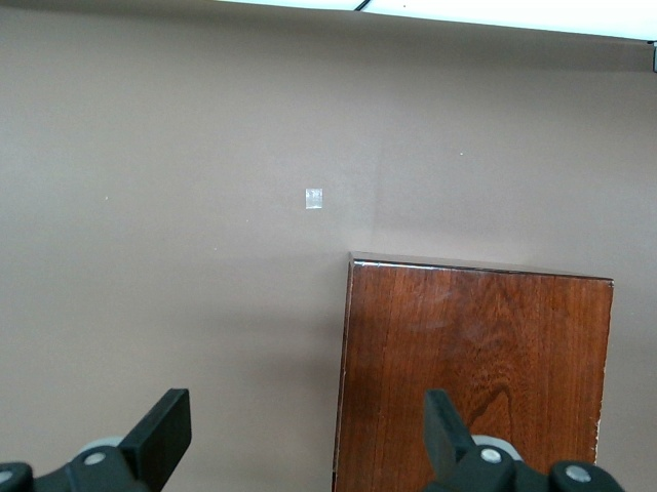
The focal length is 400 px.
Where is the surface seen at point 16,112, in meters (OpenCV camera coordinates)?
(-0.478, -0.210, 0.599)

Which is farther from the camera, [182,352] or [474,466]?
[182,352]

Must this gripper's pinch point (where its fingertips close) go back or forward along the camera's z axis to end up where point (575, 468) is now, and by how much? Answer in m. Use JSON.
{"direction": "back", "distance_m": 0.069}

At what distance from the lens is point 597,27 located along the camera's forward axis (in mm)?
571

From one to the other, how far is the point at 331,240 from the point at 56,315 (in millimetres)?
437

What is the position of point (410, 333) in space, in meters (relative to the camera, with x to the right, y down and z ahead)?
(0.077, 0.082, 0.390)

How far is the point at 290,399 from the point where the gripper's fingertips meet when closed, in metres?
0.473

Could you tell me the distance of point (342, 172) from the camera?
0.596 meters

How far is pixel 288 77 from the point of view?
0.593 m

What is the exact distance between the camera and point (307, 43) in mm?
591

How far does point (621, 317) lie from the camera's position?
59.7 centimetres

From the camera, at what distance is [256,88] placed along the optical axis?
0.593 metres

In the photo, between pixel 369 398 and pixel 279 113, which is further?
pixel 279 113

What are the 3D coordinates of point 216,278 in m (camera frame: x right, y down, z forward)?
(-0.175, 0.042, 0.602)

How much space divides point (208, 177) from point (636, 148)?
0.645m

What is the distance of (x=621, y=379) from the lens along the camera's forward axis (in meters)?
0.599

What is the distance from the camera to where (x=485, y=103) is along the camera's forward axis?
0.593 meters

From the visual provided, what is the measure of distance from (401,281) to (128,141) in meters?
0.472

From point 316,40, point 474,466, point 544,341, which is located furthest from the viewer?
point 316,40

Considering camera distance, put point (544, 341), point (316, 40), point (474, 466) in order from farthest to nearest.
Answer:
1. point (316, 40)
2. point (544, 341)
3. point (474, 466)

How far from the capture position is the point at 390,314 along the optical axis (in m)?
0.390

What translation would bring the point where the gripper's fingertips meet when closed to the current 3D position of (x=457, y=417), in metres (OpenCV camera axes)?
(0.050, -0.009, -0.040)

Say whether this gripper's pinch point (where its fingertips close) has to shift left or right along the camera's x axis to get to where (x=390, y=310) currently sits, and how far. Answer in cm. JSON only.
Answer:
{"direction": "right", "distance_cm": 6.8}

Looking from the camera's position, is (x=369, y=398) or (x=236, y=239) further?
(x=236, y=239)

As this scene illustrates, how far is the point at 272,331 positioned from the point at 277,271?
0.303ft

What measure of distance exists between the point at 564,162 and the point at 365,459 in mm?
506

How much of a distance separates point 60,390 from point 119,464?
2.088 feet
